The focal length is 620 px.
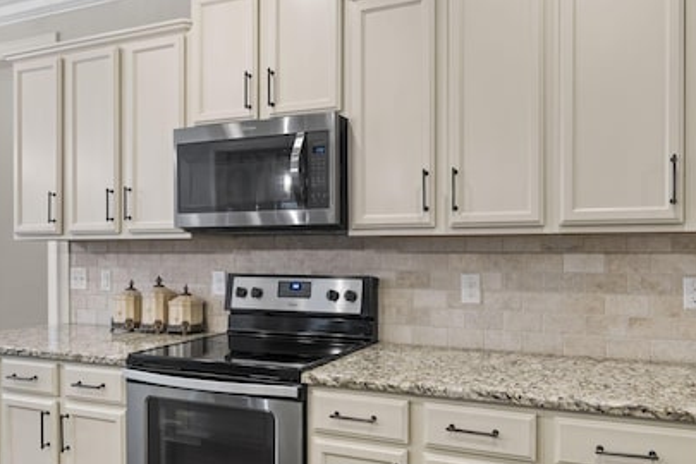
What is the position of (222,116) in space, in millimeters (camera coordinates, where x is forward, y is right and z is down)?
(2776, -538, -502)

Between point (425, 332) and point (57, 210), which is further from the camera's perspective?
point (57, 210)

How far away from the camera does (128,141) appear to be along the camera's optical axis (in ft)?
10.2

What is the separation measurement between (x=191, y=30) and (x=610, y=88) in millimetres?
1850

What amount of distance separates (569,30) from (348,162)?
3.16 feet

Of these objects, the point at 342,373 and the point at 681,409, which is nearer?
the point at 681,409

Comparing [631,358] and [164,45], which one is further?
[164,45]

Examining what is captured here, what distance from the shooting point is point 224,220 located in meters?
2.71

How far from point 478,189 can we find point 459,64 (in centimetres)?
47

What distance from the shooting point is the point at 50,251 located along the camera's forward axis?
380 centimetres

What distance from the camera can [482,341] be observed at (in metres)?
2.54

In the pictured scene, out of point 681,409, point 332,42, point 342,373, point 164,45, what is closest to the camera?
point 681,409

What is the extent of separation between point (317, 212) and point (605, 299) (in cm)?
118

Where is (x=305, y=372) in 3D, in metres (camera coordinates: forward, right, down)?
(2.13, -0.14, 0.48)

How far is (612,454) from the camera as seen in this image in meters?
1.67

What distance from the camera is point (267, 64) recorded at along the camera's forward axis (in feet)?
8.78

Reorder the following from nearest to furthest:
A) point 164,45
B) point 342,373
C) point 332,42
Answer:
point 342,373
point 332,42
point 164,45

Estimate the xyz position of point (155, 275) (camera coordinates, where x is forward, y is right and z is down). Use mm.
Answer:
(3432, -1025, 240)

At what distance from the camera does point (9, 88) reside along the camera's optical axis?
4762mm

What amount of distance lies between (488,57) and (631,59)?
0.50 meters

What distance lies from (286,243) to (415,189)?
87cm

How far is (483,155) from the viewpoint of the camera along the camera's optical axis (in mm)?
2248

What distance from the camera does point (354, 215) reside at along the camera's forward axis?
8.19 ft
